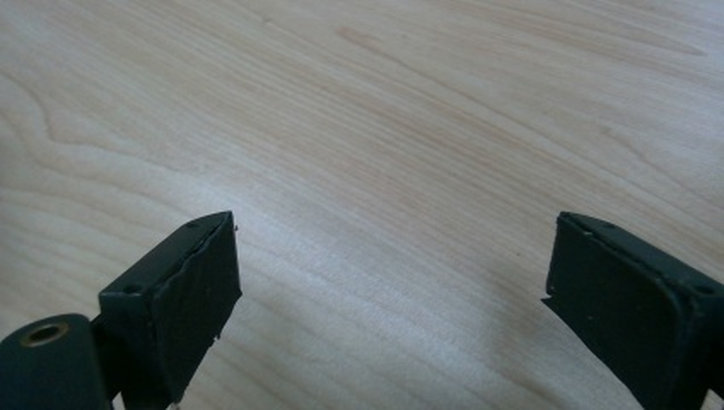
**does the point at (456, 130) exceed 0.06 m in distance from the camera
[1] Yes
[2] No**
[1]

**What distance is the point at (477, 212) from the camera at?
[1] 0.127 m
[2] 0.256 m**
[1]

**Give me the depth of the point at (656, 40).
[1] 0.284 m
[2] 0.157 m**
[2]

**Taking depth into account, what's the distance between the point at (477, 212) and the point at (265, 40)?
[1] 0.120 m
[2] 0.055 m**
[1]

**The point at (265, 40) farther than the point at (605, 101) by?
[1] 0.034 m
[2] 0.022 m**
[2]

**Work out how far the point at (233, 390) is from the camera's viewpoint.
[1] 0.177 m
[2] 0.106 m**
[2]

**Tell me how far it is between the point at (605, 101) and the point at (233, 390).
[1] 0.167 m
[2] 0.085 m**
[1]

